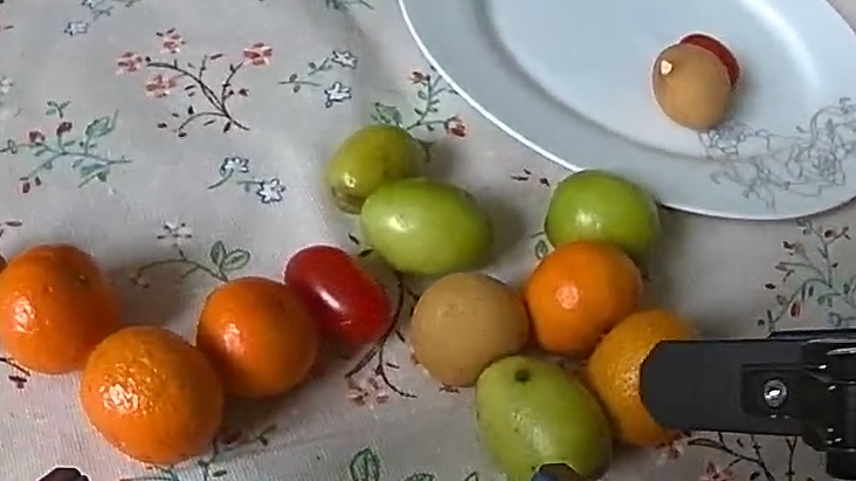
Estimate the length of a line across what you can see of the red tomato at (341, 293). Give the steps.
True size ≈ 3.0 cm
Endpoints: (308, 247), (375, 342)
Size in pixels = √((375 - 308)² + (342 - 247)²) = 116 px
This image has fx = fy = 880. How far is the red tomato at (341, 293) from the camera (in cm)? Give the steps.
Depth = focal length × true size / size in pixels = 880 × 3.0 / 116 = 22.8 cm
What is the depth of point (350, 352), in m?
0.229
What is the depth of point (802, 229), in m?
0.258
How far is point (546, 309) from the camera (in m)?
0.215
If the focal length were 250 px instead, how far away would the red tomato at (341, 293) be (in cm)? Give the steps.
Depth = focal length × true size / size in pixels = 250 × 3.0 / 116 = 6.5 cm
